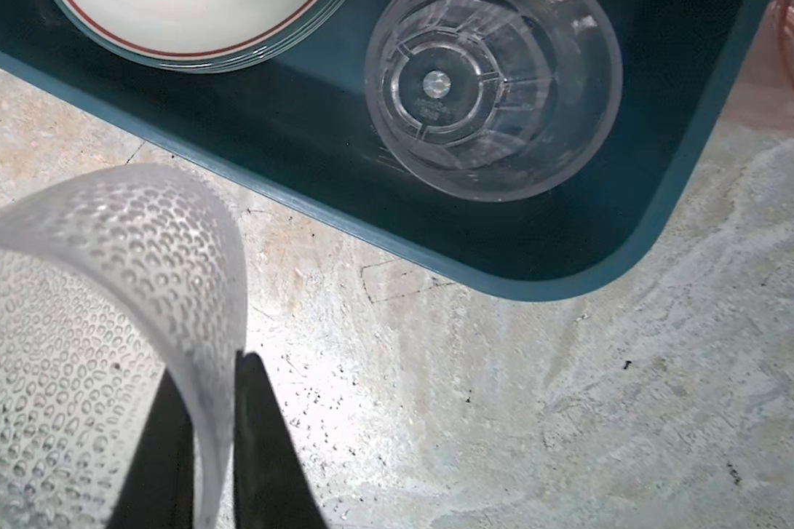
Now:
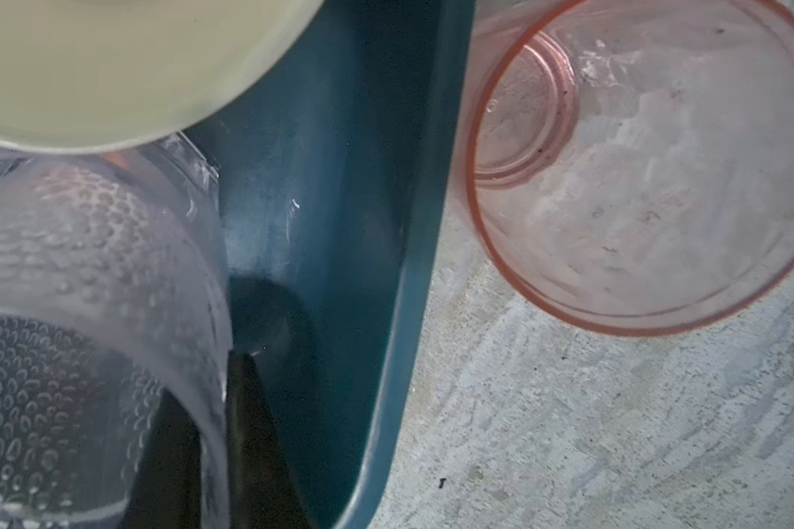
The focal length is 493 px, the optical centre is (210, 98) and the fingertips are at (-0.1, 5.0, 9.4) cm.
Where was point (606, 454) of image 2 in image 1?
[788, 381]
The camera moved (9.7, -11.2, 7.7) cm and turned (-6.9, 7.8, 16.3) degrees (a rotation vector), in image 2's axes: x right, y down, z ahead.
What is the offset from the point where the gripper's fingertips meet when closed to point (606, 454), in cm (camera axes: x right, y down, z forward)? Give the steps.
Match in image 1: (788, 381)
Lens distortion: small
With the camera's turn undone = (788, 381) rotated by (6.9, -7.8, -16.3) degrees = (670, 144)
Disparity in y = 144 - 454 = -310 px
Pixels from centre = 144 - 98 = 46 px
Depth = (focal length * move down - pixels from centre * move ahead) / disparity = (493 * (-11.2) - 46 * 7.7) / (-310) = (-5521.6 - 354.2) / (-310) = -5875.8 / (-310) = 19.0 cm
Right of the camera ≈ 15.3 cm
Down from the camera ≈ 13.0 cm
Offset = (right, down, depth) - fingertips = (15.3, 13.0, 19.0) - (-0.1, 5.0, 9.4) = (15.4, 8.0, 9.6) cm
Between the fingers? no
